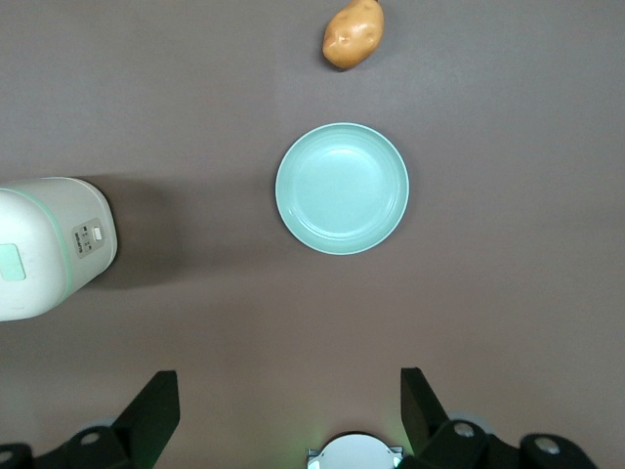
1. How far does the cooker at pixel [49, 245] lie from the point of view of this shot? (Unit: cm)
roughly 44.0 centimetres
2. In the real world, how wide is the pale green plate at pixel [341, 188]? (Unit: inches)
roughly 7.9 inches
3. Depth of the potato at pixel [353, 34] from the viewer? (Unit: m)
roughly 0.480 metres
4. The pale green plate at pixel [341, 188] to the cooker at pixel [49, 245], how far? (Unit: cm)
roughly 38.7 centimetres
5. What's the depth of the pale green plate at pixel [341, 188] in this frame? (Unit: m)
roughly 0.575 metres
